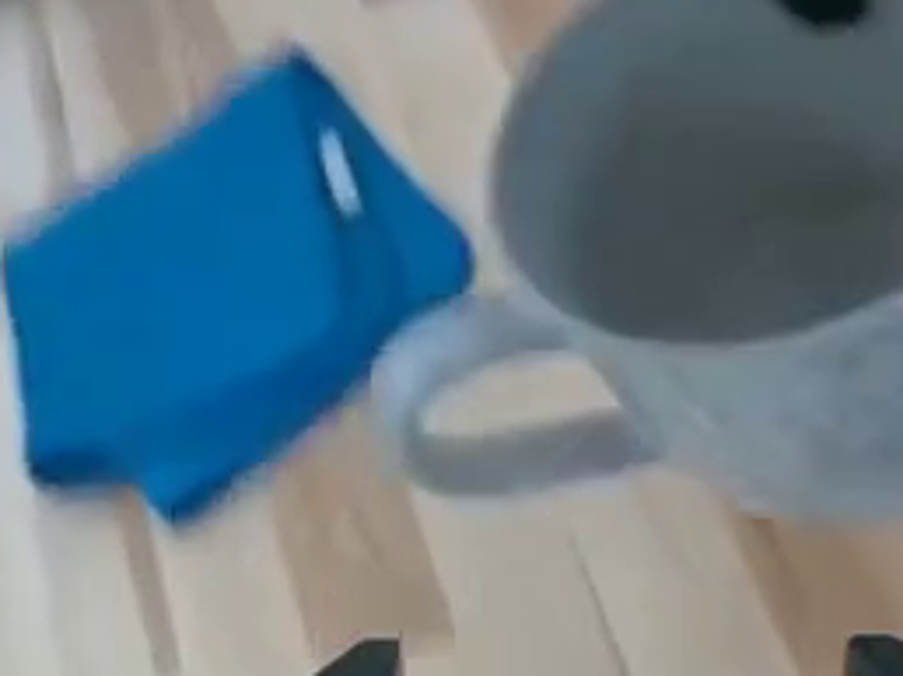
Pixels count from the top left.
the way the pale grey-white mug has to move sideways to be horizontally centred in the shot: left.
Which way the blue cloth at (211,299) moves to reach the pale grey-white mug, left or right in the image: right.
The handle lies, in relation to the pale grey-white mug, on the left side of it in the image.
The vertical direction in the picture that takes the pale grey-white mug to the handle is down.
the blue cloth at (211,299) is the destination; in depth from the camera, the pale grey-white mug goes farther
